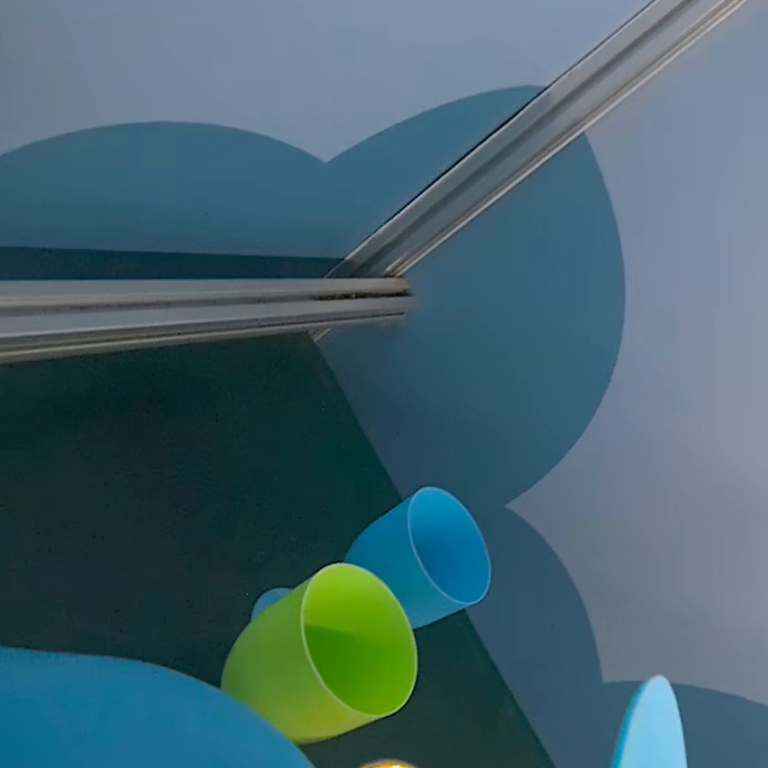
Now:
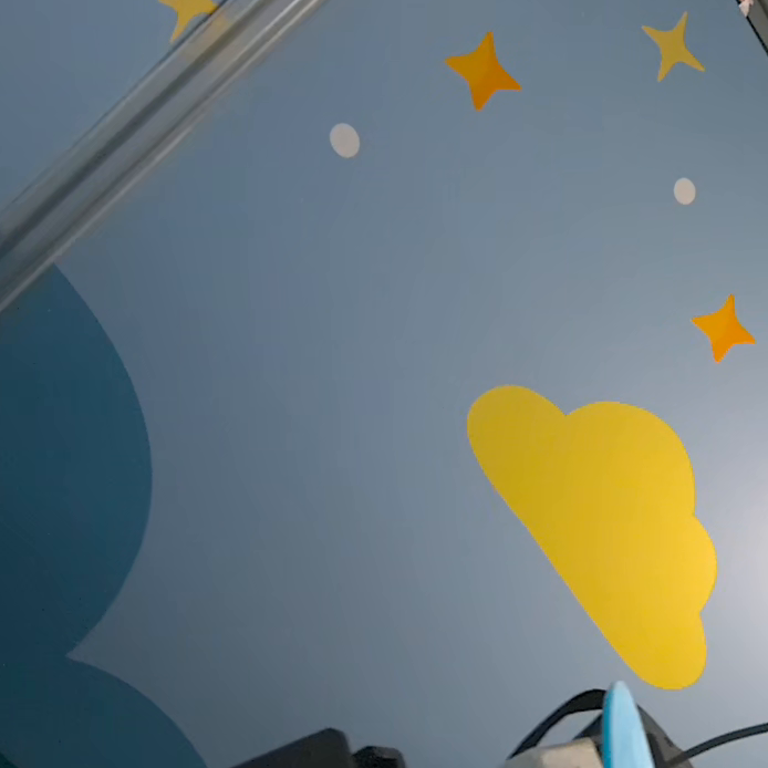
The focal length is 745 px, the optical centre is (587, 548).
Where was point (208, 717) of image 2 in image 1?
[612, 606]
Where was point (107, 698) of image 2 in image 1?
[531, 552]
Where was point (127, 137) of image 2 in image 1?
[691, 4]
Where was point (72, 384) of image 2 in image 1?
[571, 255]
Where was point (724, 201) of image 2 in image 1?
out of view
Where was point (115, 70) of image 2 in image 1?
out of view
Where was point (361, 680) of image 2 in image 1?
[759, 601]
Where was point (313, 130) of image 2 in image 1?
out of view
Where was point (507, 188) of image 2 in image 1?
out of view
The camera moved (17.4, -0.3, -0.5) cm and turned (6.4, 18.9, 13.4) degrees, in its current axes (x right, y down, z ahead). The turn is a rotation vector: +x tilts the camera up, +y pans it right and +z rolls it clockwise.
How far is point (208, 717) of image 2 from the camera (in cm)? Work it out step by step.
Match in image 1: (612, 606)
Lens distortion: small, but non-square pixels can throw off triangulation
Depth ≈ 76.2 cm
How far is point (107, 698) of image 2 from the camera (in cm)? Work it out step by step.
Match in image 1: (531, 552)
Lens distortion: small, but non-square pixels can throw off triangulation
Depth ≈ 74.6 cm
